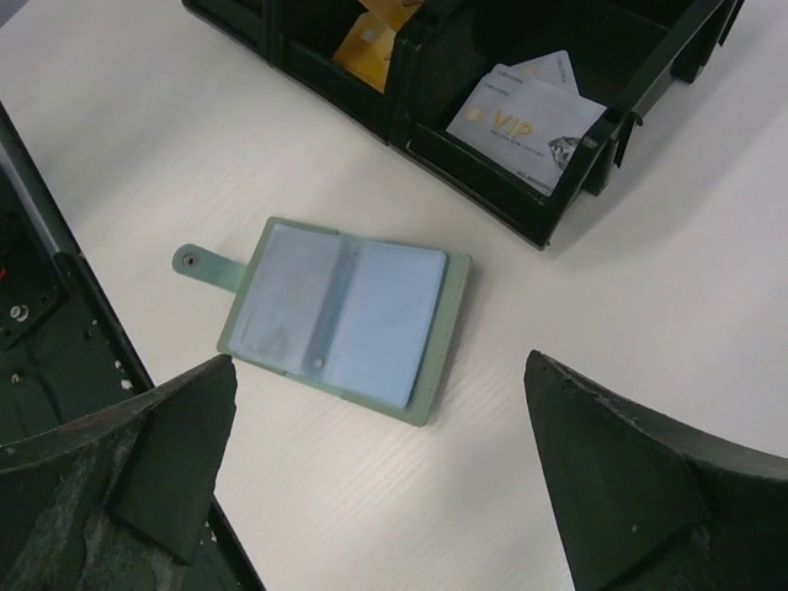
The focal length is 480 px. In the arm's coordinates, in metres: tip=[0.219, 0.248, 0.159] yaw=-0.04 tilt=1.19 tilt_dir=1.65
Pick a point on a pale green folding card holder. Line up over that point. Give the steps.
Pale green folding card holder: at (198, 264)
Where the gripper would land: (452, 406)
Offset right in the picture ≈ -0.164 m
Offset up in the picture ≈ 0.095 m
Picture right, in the arm's axes = (cos(yaw), sin(yaw)) = (cos(-0.04), sin(-0.04)) = (0.999, -0.040)
Picture up, in the arm's axes = (-sin(yaw), cos(yaw)) = (0.040, 0.999)
Move = offset right × picture right + offset up × picture up = -0.164 × (0.999, -0.040) + 0.095 × (0.040, 0.999) = (-0.160, 0.101) m
Target = tip + move = (0.219, 0.248) + (-0.160, 0.101) = (0.059, 0.349) m
Distance to move = √((-0.160)² + 0.101²) = 0.189 m
Already lined up (within 0.02 m)? 0.189 ≥ 0.02, so no
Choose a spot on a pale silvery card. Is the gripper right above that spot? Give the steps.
Pale silvery card: at (526, 123)
Where the gripper would land: (452, 406)
Offset right in the picture ≈ 0.055 m
Offset up in the picture ≈ 0.171 m
Picture right, in the arm's axes = (cos(yaw), sin(yaw)) = (cos(-0.04), sin(-0.04)) = (0.999, -0.040)
Picture up, in the arm's axes = (-sin(yaw), cos(yaw)) = (0.040, 0.999)
Move = offset right × picture right + offset up × picture up = 0.055 × (0.999, -0.040) + 0.171 × (0.040, 0.999) = (0.062, 0.169) m
Target = tip + move = (0.219, 0.248) + (0.062, 0.169) = (0.281, 0.417) m
Distance to move = √(0.062² + 0.169²) = 0.180 m
Lined up (within 0.02 m)? 0.180 ≥ 0.02, so no
